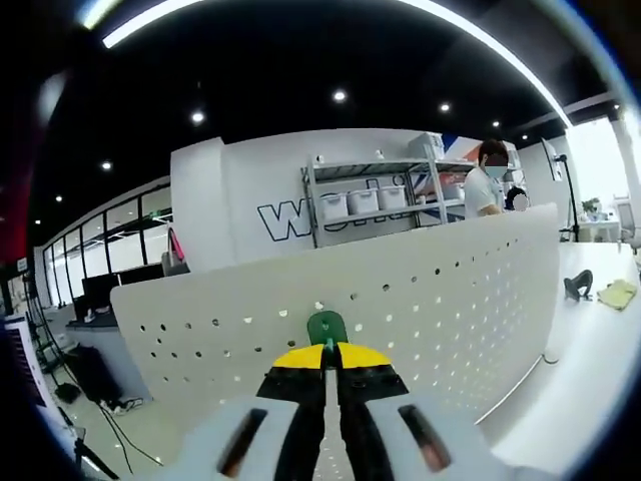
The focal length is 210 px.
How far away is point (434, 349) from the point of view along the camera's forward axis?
0.544ft

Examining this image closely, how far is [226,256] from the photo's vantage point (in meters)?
2.17

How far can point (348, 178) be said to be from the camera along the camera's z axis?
2.66 m

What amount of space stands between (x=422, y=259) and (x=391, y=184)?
2917 mm

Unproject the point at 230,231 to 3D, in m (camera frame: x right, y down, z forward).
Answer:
(-1.086, -0.155, 2.260)

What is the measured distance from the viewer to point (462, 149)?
3112 mm

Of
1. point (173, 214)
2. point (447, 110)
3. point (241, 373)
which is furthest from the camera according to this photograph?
point (447, 110)

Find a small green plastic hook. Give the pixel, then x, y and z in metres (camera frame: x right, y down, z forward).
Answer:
(327,326), at (0.001, 0.049, 0.123)

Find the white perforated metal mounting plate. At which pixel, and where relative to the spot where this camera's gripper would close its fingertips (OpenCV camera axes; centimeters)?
(431, 291), offset (9.3, -1.2, 3.7)

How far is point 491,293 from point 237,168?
2775mm

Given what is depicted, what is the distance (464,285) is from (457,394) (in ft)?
0.51

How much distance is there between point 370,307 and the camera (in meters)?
0.15

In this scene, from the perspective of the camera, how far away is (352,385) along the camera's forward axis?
6.5 cm

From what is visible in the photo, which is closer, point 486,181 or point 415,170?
point 486,181

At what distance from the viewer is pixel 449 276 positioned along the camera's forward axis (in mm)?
165

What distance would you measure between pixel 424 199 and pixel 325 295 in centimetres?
255.4

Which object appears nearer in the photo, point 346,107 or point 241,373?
point 241,373

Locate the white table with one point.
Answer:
(592,331)

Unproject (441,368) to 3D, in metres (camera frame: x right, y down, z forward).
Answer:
(0.121, 0.128, 0.170)

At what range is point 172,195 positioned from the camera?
78.91 inches
